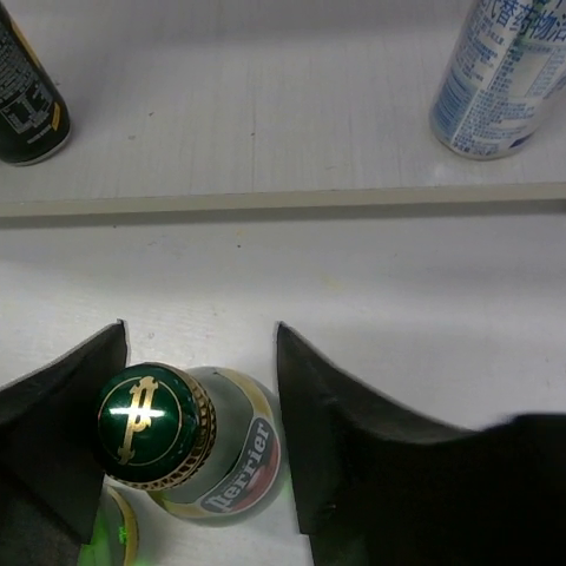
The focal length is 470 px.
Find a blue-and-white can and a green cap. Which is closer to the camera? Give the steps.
Blue-and-white can: at (519, 50), depth ≈ 18.1 cm
Green cap: at (155, 413), depth ≈ 9.8 cm
Compare the depths: 9.8 < 18.1
Closer to the camera: green cap
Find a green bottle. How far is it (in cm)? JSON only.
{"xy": [191, 436], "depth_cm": 9.7}
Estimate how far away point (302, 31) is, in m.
0.293
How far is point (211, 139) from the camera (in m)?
0.273
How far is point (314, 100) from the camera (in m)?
0.272
